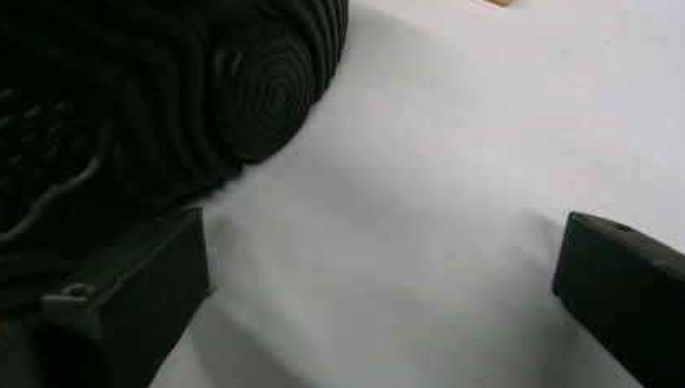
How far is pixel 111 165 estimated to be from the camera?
6.9 centimetres

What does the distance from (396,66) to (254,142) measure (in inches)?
2.59

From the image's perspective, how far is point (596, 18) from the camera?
14.7cm

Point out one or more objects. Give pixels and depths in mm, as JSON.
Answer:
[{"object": "ribbed sole", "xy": [160, 102], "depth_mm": 71}]

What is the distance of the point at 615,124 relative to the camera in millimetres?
122

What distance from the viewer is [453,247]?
0.334ft

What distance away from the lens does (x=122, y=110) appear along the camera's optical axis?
66mm

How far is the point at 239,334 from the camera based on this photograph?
0.080m

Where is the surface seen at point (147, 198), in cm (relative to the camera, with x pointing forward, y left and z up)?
(7.9, 4.3, -0.1)

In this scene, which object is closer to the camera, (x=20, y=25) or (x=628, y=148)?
(x=20, y=25)

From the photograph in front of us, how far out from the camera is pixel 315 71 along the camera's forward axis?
0.371 ft

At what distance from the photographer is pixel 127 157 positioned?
0.233 feet

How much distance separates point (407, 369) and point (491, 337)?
23mm

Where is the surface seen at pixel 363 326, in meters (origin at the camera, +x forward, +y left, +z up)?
(0.092, -0.005, -0.034)

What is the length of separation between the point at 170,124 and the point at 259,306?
0.167 ft

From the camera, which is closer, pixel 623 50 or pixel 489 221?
pixel 489 221

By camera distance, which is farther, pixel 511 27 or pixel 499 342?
pixel 511 27

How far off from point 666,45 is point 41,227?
20.6 centimetres
